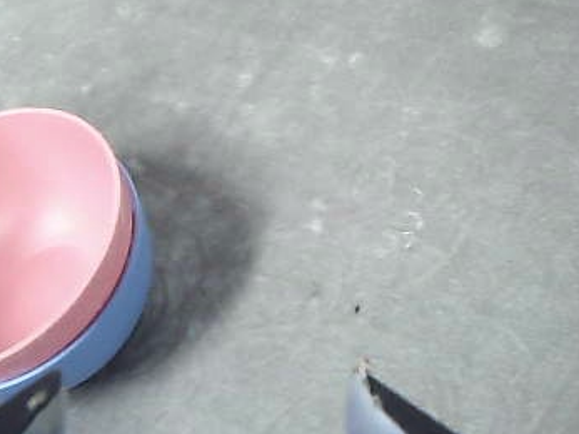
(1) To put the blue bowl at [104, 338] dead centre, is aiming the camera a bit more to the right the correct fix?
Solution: no
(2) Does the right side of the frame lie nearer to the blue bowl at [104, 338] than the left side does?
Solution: no
